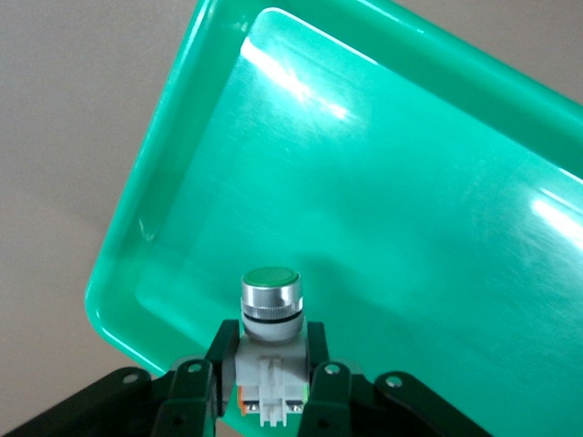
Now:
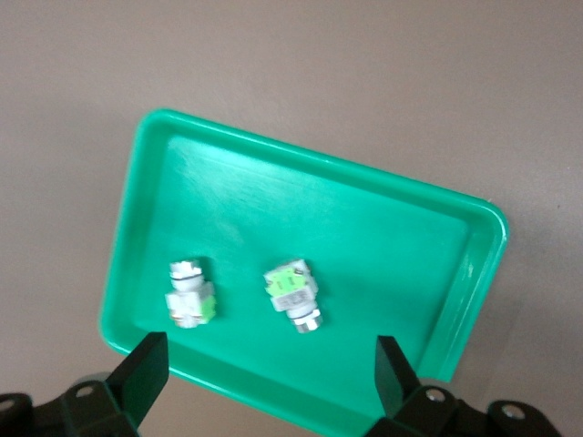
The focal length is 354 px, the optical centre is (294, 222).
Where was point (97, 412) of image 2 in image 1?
on the gripper
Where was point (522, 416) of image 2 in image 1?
on the gripper
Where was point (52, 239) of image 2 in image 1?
[29, 141]
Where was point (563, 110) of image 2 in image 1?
out of view
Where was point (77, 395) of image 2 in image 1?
on the gripper
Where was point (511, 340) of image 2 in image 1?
out of view
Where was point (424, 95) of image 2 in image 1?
out of view
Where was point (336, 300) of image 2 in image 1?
[469, 350]
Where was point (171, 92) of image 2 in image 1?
out of view
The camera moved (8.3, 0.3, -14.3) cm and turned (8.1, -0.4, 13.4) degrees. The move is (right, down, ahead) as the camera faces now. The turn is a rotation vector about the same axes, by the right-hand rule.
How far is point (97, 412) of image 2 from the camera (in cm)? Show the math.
Same point in image 1: it moves with the camera, so can't triangulate
Estimated depth: about 9.4 cm
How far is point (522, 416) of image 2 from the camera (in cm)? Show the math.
Same point in image 1: it moves with the camera, so can't triangulate
Estimated depth: about 9.3 cm
